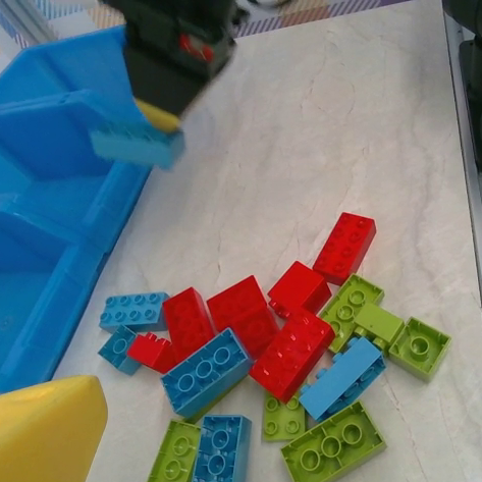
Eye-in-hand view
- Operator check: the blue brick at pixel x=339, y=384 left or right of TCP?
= right
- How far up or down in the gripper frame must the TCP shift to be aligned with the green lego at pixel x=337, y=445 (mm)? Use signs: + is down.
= 162
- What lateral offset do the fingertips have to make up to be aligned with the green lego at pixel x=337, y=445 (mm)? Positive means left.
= -24
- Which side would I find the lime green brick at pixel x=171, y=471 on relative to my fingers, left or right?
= left
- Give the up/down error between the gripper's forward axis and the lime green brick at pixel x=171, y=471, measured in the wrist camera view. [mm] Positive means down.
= 202
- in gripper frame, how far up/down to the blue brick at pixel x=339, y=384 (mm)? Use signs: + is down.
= 130
